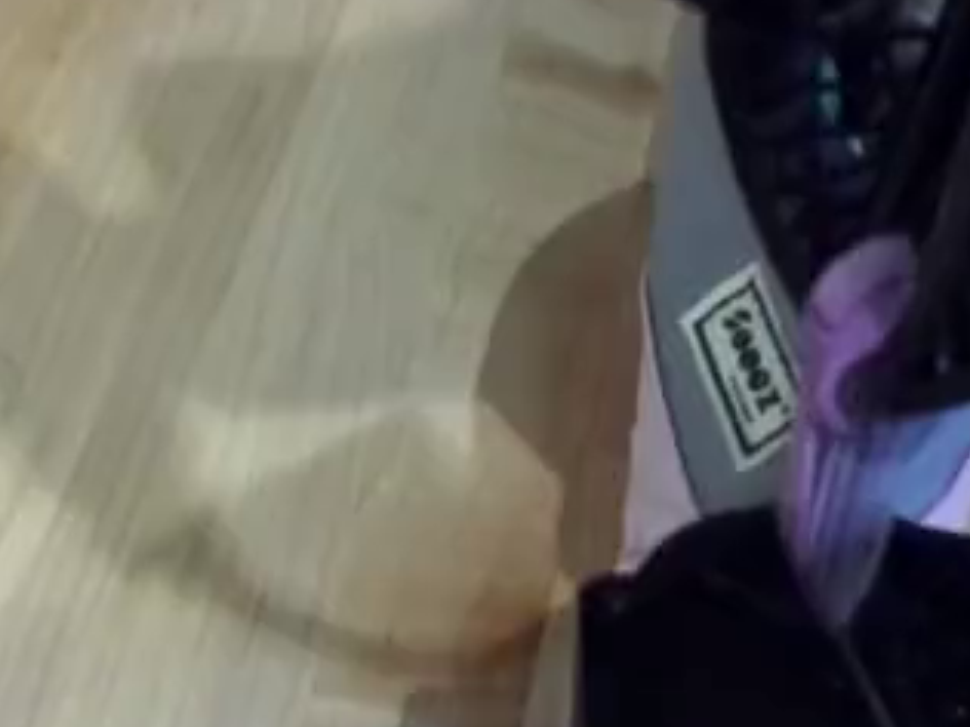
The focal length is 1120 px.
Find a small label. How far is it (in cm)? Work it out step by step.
Pixel: (731, 321)
Endpoints: (717, 288), (775, 447)
Size in pixels = sqrt((775 - 717)^2 + (447 - 288)^2) = 169 px
Actual size ≈ 2.9 cm
Distance from the camera = focal length * actual size / size in pixels = 1120 * 2.9 / 169 = 19.2 cm
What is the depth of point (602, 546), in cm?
26.5
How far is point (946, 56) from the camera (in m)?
0.145
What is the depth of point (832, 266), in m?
0.191
